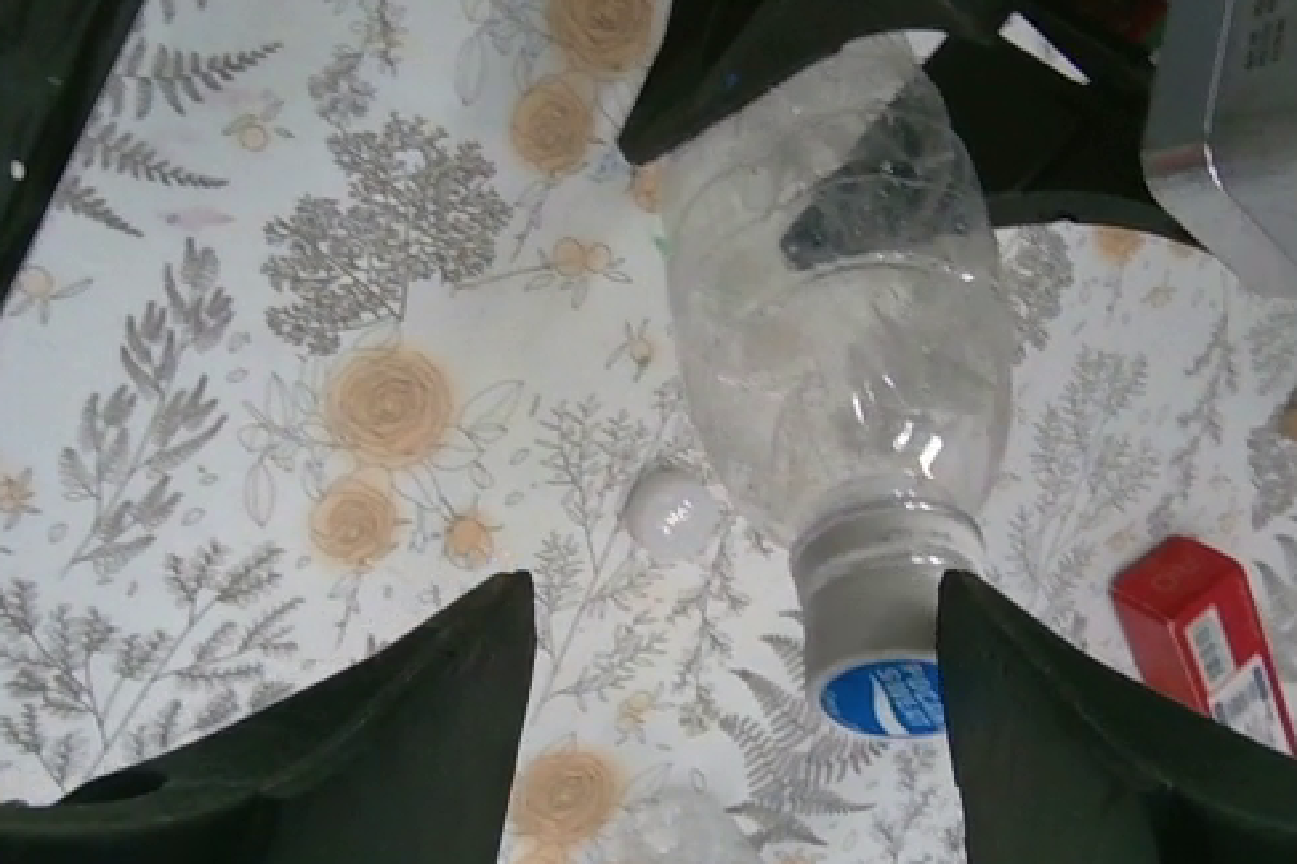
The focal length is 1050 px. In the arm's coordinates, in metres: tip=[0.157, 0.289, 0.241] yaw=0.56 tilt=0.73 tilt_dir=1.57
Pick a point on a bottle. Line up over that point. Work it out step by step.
Bottle: pixel (838, 312)
Going straight down, the gripper lands at: (451, 352)
Error right in the image ≈ 0.034 m
Error up in the image ≈ 0.034 m
Image right, in the arm's axes = (cos(yaw), sin(yaw)) = (cos(0.56), sin(0.56)) = (0.847, 0.531)
Image up, in the arm's axes = (-sin(yaw), cos(yaw)) = (-0.531, 0.847)
Move = error right × image right + error up × image up = 0.034 × (0.847, 0.531) + 0.034 × (-0.531, 0.847) = (0.011, 0.047) m
New position = tip + move = (0.157, 0.289) + (0.011, 0.047) = (0.168, 0.336) m
Distance to move = √(0.011² + 0.047²) = 0.048 m
Lined up already (within 0.02 m)? 0.048 ≥ 0.02, so no
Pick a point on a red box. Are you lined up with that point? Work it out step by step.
Red box: pixel (1186, 612)
Going straight down, the gripper lands at: (451, 352)
Error right in the image ≈ 0.311 m
Error up in the image ≈ -0.136 m
Image right, in the arm's axes = (cos(yaw), sin(yaw)) = (cos(0.56), sin(0.56)) = (0.847, 0.531)
Image up, in the arm's axes = (-sin(yaw), cos(yaw)) = (-0.531, 0.847)
Move = error right × image right + error up × image up = 0.311 × (0.847, 0.531) + (-0.136) × (-0.531, 0.847) = (0.336, 0.050) m
New position = tip + move = (0.157, 0.289) + (0.336, 0.050) = (0.493, 0.339) m
Distance to move = √(0.336² + 0.050²) = 0.340 m
Lined up (within 0.02 m)? 0.340 ≥ 0.02, so no
